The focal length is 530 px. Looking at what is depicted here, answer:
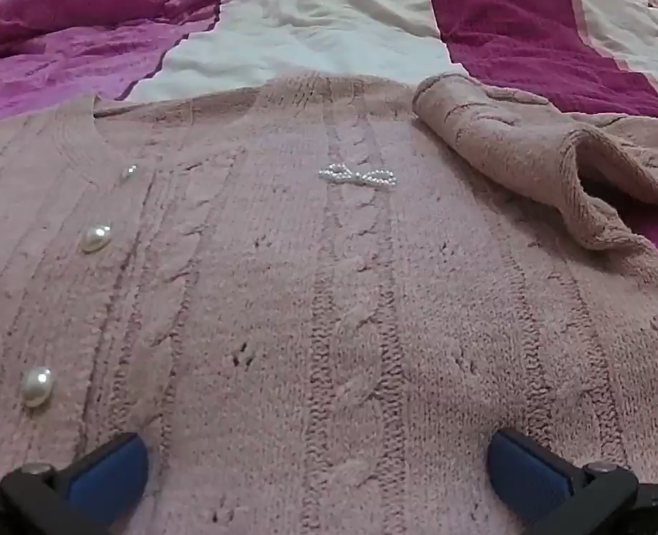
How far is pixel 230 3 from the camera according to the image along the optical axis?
25.83 inches

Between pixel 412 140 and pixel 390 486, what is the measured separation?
20.5 cm

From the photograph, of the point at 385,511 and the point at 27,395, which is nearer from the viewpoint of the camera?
the point at 385,511

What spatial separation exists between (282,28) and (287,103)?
0.993 ft

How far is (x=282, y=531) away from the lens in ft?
0.369

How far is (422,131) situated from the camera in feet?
0.960

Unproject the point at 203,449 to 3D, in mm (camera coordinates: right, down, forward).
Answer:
(-33, 47, 130)

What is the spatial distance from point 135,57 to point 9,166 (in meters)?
0.288

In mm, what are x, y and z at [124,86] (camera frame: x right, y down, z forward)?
(-179, -164, 428)

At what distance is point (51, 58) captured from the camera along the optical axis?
0.563 metres

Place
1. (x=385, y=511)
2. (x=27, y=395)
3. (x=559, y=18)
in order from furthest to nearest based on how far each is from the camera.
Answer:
(x=559, y=18) > (x=27, y=395) > (x=385, y=511)

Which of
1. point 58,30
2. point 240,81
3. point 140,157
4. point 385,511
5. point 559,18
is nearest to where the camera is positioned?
point 385,511

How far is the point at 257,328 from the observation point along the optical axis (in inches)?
6.30

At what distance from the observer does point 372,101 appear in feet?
1.063

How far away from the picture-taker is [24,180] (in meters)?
0.268

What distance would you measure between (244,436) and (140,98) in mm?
337

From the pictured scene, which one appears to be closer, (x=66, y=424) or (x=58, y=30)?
(x=66, y=424)

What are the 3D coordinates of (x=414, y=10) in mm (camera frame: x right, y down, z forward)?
(103, -308, 577)

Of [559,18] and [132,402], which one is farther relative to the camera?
[559,18]

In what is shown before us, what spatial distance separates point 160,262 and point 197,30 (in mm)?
528

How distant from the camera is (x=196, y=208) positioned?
21.8 cm

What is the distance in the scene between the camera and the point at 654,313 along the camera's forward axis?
5.97 inches

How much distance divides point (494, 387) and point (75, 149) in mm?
283
